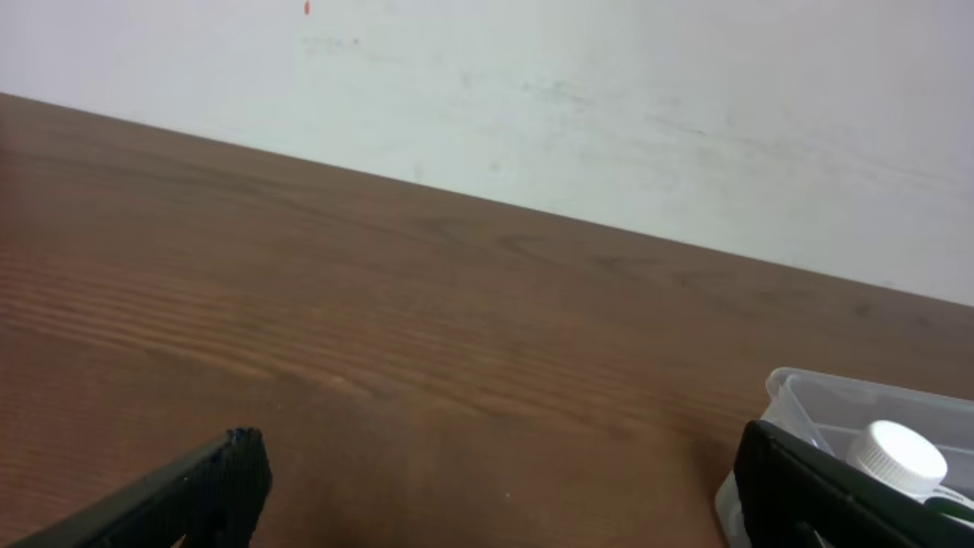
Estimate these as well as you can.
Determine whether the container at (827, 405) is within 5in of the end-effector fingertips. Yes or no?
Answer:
No
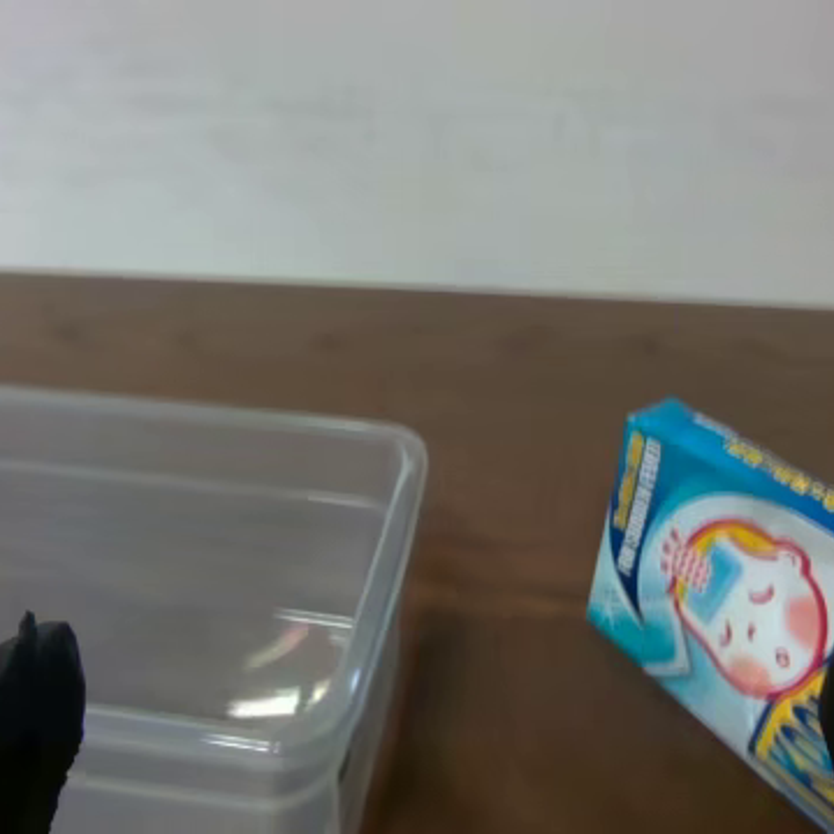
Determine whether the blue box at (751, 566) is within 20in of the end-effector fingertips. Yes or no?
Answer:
Yes
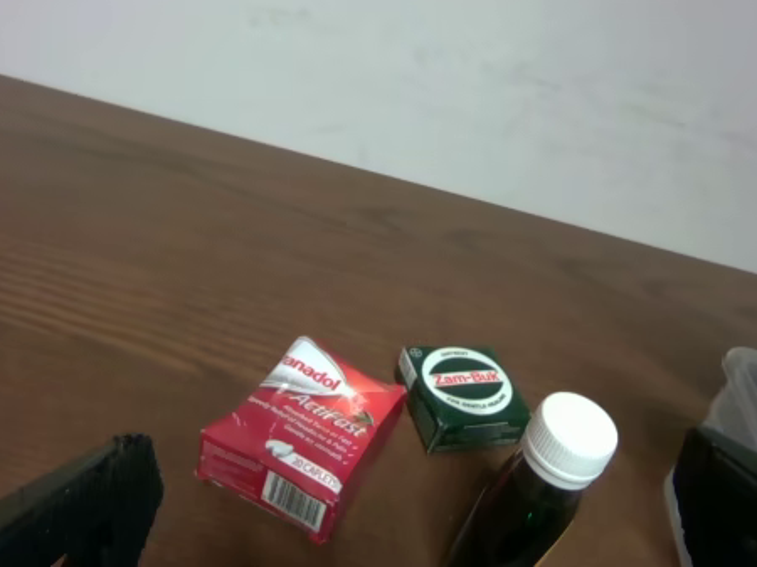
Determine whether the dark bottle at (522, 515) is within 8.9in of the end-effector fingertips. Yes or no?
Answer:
Yes
